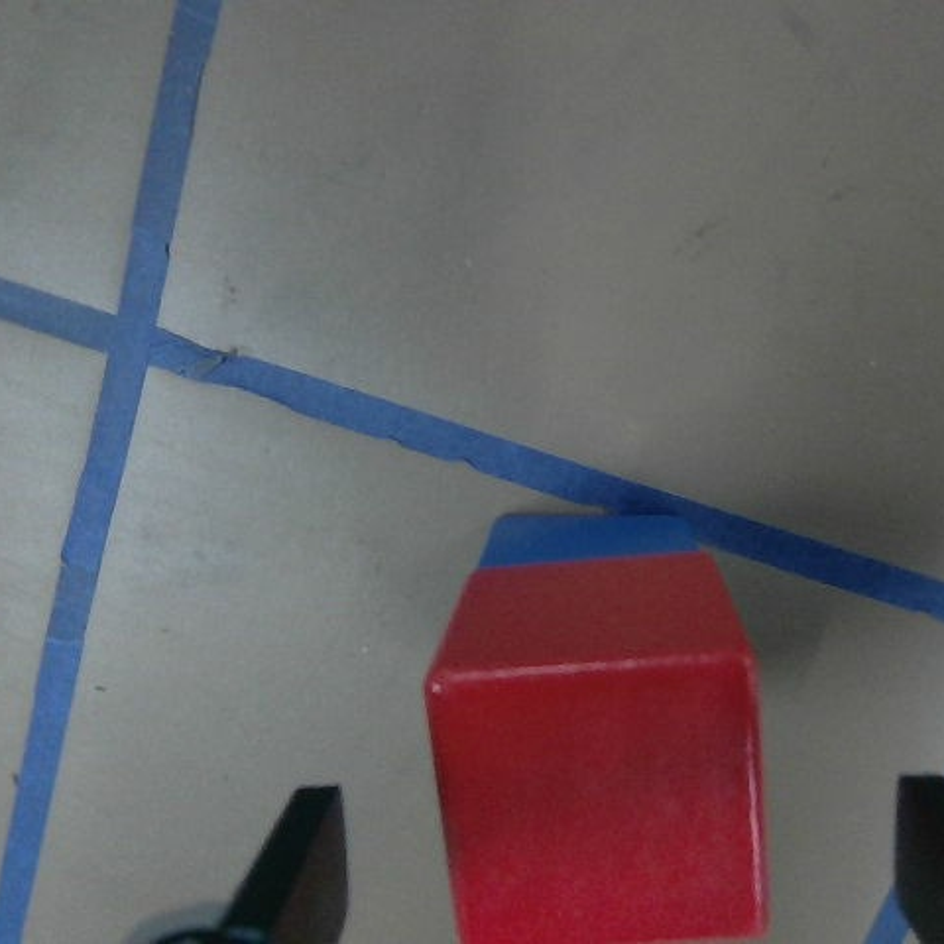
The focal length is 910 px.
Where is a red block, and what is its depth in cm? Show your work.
Position in the image: (592, 687)
Edge pixels: (435, 762), (759, 741)
Size in pixels = √((759 − 435)² + (762 − 741)²) = 325 px
Physical size ≈ 4.9 cm
Distance from the camera = focal length × physical size ÷ size in pixels = 910 × 4.9 ÷ 325 = 13.7 cm
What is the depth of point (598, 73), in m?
0.20
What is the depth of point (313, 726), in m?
0.24
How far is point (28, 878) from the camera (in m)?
0.26
